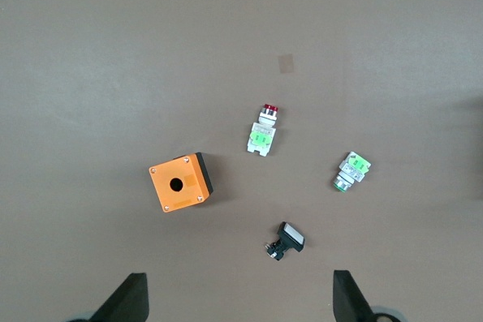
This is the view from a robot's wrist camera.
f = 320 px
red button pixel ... <260, 130>
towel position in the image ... no towel in this image
